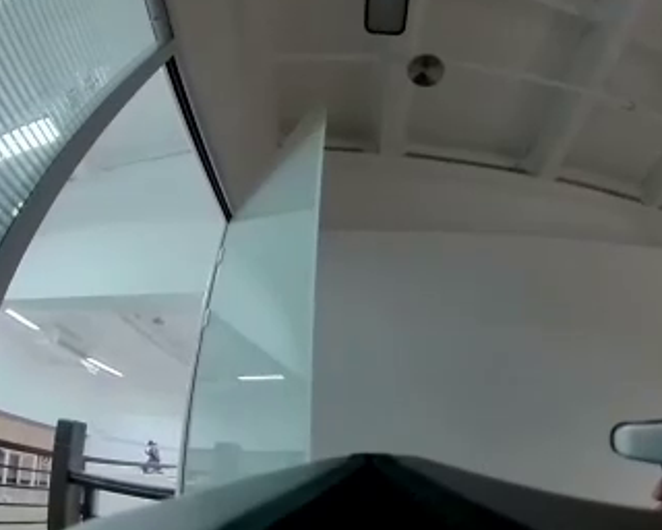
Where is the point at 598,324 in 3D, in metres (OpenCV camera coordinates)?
(1.654, 0.333, 1.495)

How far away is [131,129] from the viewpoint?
250.0cm

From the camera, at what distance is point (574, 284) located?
1667 mm

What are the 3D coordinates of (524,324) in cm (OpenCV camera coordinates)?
(109.5, 32.1, 154.1)

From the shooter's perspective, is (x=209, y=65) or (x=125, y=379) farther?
(x=125, y=379)

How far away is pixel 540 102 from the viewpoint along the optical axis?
2.126 meters

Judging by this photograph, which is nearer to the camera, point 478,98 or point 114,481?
point 114,481

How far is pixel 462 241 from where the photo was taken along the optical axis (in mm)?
1899

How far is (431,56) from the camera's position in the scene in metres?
1.384

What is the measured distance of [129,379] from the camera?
2468 millimetres

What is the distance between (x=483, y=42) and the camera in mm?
1859

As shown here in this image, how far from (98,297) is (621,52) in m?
4.060

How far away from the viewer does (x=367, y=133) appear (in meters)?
2.686

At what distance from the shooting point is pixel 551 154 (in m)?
2.237

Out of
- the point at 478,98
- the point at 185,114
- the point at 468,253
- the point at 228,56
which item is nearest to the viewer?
the point at 185,114

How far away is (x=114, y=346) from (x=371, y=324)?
2.512 meters

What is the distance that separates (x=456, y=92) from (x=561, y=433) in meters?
2.483

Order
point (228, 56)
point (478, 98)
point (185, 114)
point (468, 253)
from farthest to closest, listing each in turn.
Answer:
point (478, 98) → point (468, 253) → point (228, 56) → point (185, 114)

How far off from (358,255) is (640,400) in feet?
6.389

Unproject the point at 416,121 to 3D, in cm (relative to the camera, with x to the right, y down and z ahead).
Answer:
(69.8, -123.7, 249.3)

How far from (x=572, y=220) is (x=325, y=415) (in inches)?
98.81

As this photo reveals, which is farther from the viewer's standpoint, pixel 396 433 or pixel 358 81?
pixel 358 81

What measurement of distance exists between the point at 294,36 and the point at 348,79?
51.8cm
